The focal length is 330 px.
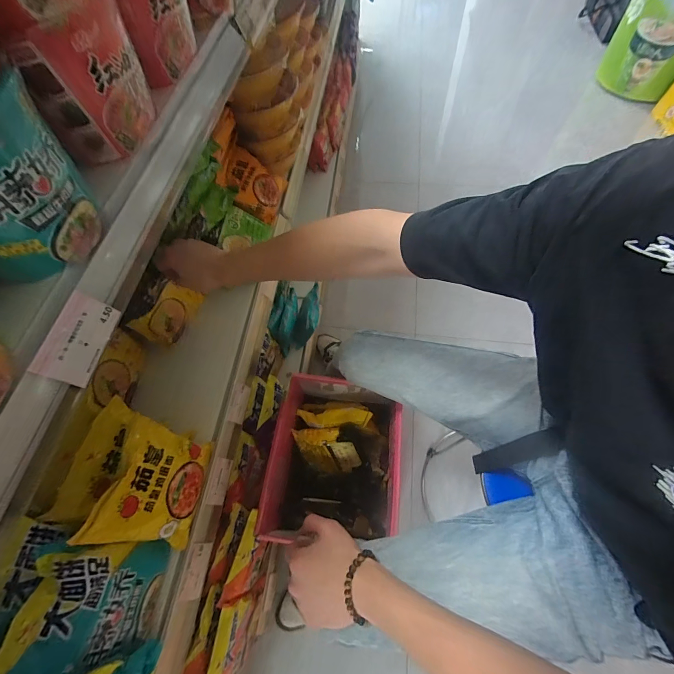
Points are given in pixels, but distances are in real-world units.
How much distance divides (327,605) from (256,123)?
86.4 centimetres

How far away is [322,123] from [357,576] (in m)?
1.70

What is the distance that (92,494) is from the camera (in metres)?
0.40

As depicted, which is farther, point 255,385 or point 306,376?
point 255,385

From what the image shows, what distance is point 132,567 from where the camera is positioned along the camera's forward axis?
39.8 cm

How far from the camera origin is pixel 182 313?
1.967ft

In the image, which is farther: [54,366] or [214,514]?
[214,514]

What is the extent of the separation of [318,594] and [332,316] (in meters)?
0.94

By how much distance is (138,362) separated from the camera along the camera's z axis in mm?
587

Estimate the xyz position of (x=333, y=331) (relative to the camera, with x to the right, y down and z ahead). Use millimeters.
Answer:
(-12, -23, 1254)

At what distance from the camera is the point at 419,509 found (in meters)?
0.93

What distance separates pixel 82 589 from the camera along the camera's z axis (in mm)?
341

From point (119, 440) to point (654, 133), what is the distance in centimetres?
277.5

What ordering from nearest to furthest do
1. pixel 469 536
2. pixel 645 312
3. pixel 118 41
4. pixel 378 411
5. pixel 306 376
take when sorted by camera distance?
pixel 645 312 < pixel 118 41 < pixel 469 536 < pixel 306 376 < pixel 378 411

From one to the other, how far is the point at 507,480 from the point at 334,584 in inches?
13.53

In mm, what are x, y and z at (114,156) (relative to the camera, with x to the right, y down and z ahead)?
(-220, -179, 322)

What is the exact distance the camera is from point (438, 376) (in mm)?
521

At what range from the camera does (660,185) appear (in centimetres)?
18.8

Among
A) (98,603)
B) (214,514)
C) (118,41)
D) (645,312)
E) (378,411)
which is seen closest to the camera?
(645,312)

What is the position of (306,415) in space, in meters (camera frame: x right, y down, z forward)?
(-0.066, 0.169, 0.698)

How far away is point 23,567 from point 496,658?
46.9cm

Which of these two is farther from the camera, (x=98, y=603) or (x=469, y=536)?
(x=469, y=536)

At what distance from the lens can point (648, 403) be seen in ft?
0.83
